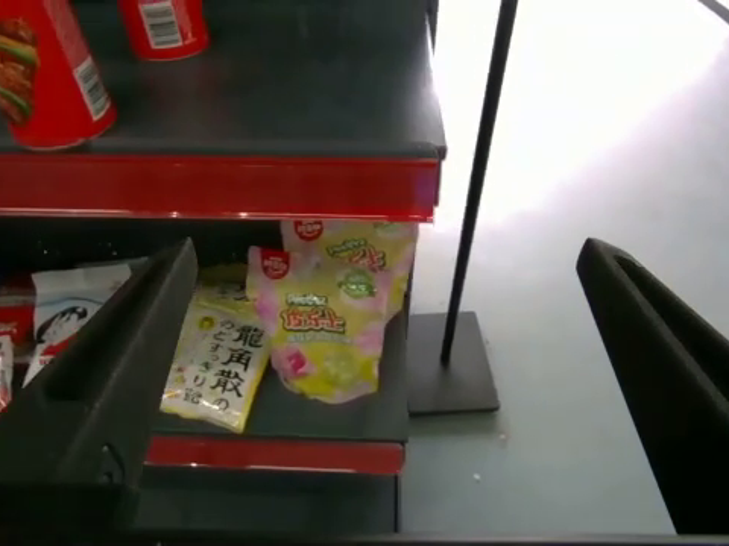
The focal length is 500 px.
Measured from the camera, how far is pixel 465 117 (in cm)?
195.8

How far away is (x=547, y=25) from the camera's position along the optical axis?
2.38 m

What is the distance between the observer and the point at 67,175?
1.028 feet

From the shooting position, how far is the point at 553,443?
117.4 centimetres

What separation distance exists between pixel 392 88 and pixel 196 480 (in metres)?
0.86

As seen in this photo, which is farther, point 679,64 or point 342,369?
point 679,64

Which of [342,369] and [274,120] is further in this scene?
[342,369]

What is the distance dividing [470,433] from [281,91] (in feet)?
3.31

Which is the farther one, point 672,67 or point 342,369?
point 672,67

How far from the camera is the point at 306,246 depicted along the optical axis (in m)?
0.60

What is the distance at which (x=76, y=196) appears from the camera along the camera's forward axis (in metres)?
0.32

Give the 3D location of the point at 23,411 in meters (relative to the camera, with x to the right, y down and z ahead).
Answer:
(-0.050, 0.020, 0.071)

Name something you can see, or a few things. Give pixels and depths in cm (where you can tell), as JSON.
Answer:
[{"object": "thin stand pole", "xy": [473, 199]}, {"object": "red canister", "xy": [37, 69], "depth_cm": 27.8}]

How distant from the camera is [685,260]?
1.51 metres

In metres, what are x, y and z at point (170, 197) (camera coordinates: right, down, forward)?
(-0.124, -0.048, 0.317)

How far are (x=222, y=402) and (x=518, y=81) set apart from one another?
6.360 ft

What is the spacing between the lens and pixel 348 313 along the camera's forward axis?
21.78 inches

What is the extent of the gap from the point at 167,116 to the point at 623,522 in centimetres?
117.6
